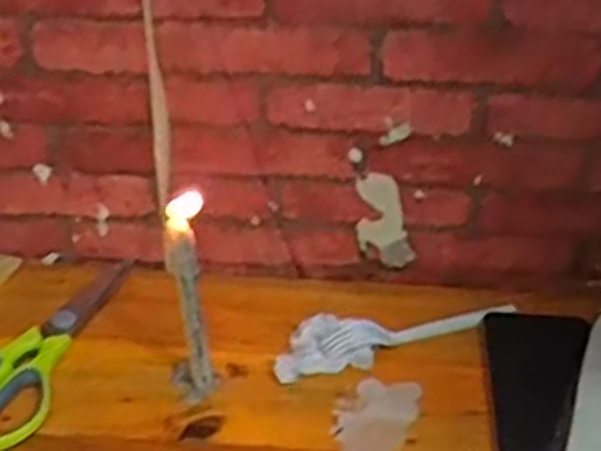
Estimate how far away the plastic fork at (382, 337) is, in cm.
64.2
